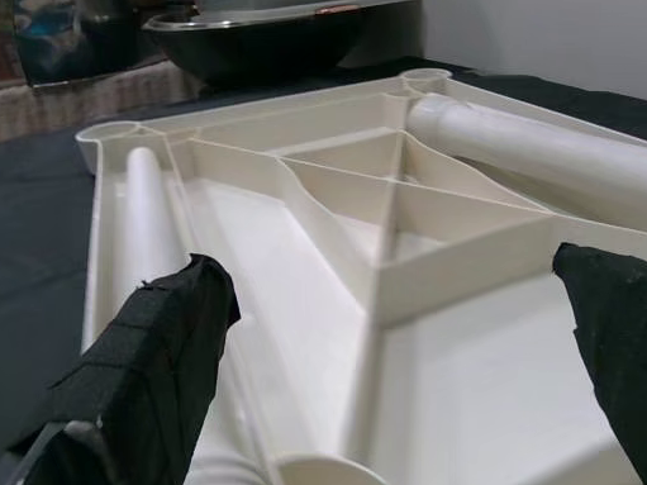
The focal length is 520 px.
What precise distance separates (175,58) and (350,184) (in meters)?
0.555

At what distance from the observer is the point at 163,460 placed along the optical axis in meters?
0.075

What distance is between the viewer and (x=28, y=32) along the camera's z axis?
849mm

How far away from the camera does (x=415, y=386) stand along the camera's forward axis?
0.606 ft

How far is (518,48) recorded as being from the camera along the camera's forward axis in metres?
0.607

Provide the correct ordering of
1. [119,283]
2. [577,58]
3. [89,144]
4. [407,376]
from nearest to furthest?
[407,376] → [119,283] → [89,144] → [577,58]

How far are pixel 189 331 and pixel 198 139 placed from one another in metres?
0.329

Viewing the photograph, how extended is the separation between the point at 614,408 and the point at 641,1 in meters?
0.533

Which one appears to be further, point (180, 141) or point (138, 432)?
point (180, 141)

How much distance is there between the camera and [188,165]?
395mm

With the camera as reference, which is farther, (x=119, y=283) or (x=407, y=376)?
(x=119, y=283)

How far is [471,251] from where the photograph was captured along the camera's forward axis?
0.224m

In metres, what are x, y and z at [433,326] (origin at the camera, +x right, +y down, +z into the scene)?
(0.046, 0.035, 0.215)

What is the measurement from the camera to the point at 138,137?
398 mm

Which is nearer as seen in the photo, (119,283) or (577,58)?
(119,283)

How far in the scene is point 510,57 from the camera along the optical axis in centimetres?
62.0

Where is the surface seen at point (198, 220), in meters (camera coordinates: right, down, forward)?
(-0.076, -0.014, 0.323)

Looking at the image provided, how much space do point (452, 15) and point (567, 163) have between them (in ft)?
1.581

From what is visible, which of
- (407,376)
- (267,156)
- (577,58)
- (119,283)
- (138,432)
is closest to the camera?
(138,432)

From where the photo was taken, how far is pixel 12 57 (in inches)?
33.87

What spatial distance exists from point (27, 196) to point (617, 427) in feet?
1.456

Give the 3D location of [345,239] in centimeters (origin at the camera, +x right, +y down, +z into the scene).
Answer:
(1.1, -0.1, 24.7)

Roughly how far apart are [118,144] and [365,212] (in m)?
0.212
